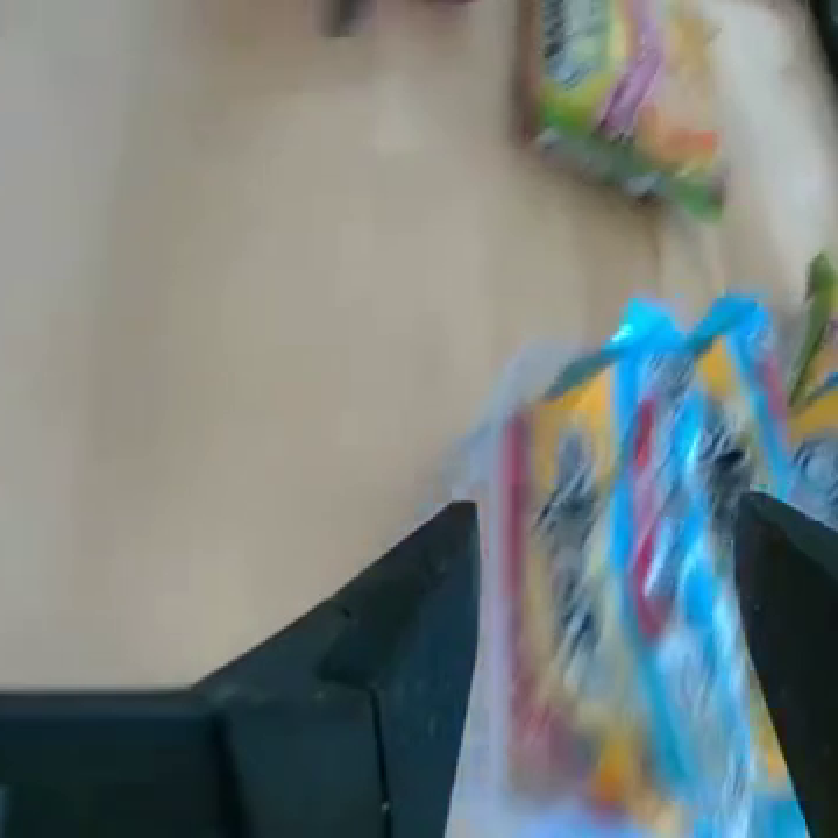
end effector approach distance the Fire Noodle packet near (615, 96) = 28.1 centimetres
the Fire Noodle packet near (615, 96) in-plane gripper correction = Right 3.0 centimetres, up 7.1 centimetres
